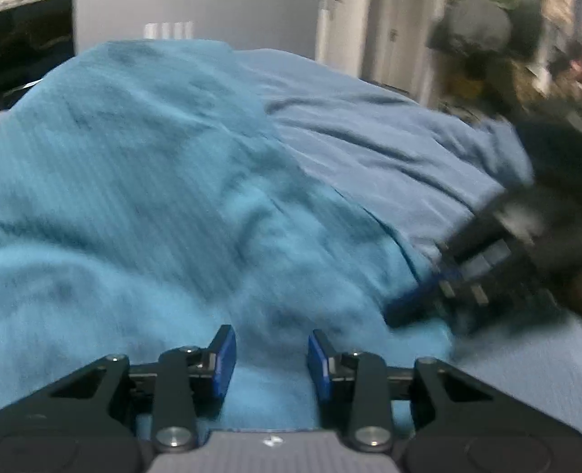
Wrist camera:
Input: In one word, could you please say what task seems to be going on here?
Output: Folding
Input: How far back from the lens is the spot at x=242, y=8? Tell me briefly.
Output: Its depth is about 7.0 ft.
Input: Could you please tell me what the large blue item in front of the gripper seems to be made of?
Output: Soft fabric
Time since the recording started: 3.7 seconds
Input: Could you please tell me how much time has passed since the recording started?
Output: 3.7 seconds
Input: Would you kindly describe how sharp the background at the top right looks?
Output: Blurry and out of focus
